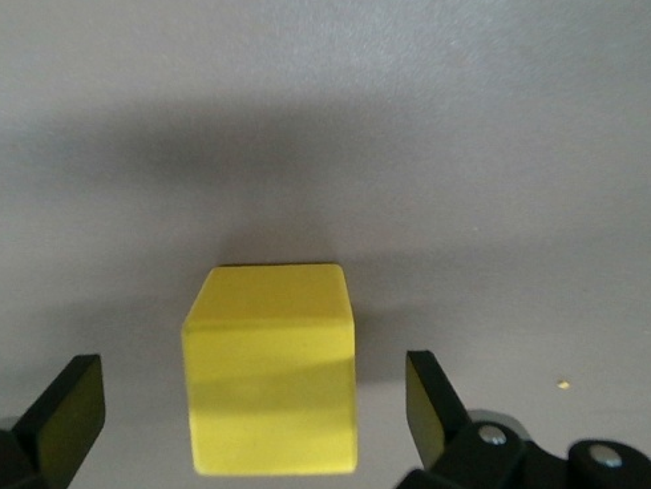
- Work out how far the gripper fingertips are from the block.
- Around 0.02 m
